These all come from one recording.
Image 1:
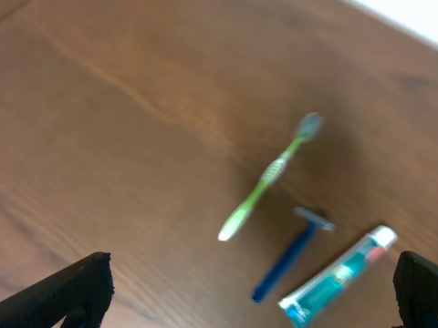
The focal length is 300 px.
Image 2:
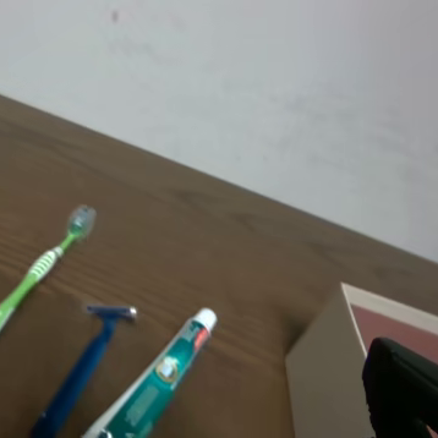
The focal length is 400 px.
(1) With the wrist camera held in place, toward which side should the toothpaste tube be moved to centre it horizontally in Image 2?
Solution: right
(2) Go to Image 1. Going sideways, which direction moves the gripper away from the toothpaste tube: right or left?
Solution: left
